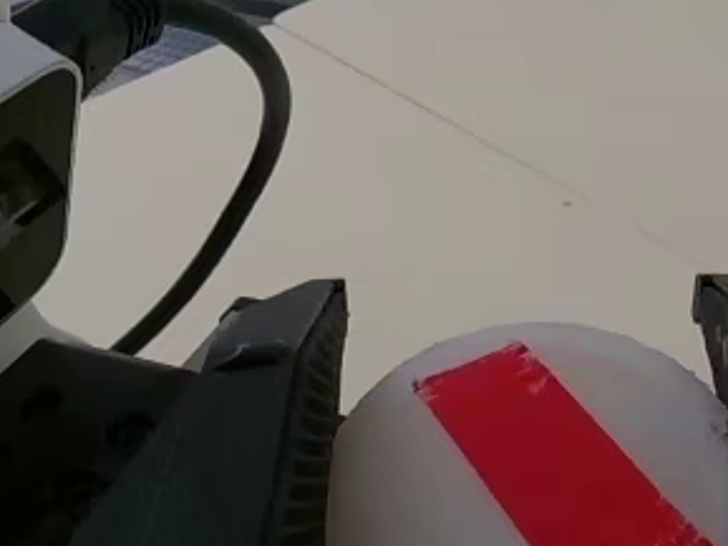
Give me the range from the camera to the surface at (167, 451). -> It's about 7.3 centimetres away.
Given the surface at (81, 471) and the white cap at pixel (547, 542), return the one closer to the camera. -> I'd say the white cap at pixel (547, 542).
Identify whichever of the surface at (439, 114) and the surface at (167, 456) lies farther from the camera. -> The surface at (439, 114) lies farther out.
what is distance between the white cap at pixel (547, 542) and the surface at (663, 507) -> Best guess: 1.0 centimetres.
Which of the surface at (364, 416) or the surface at (44, 220) is the shorter distance from the camera? -> The surface at (364, 416), by the look of it.
